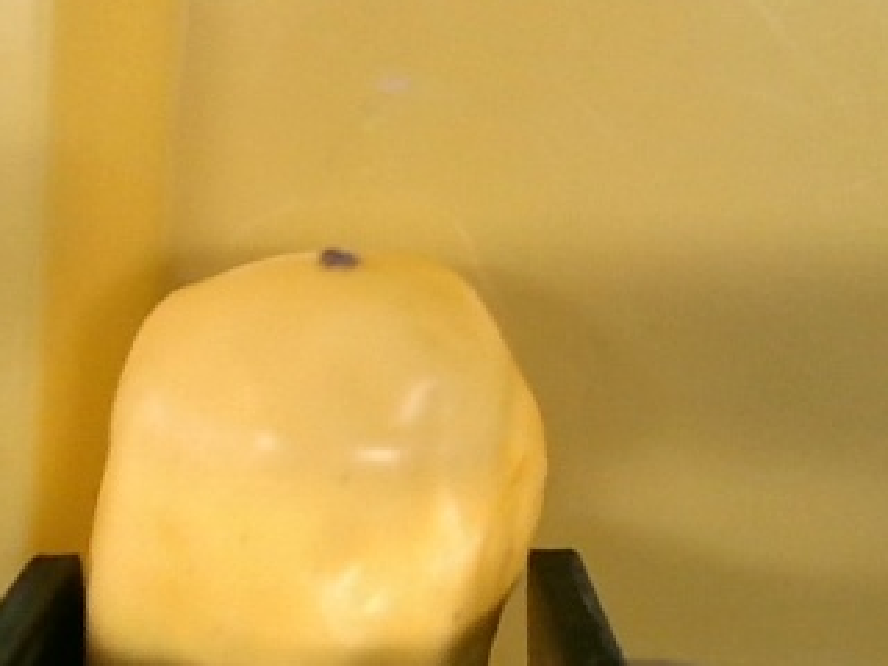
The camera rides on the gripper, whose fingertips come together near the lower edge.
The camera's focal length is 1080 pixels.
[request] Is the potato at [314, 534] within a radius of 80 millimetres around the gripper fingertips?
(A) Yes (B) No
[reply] (A) Yes
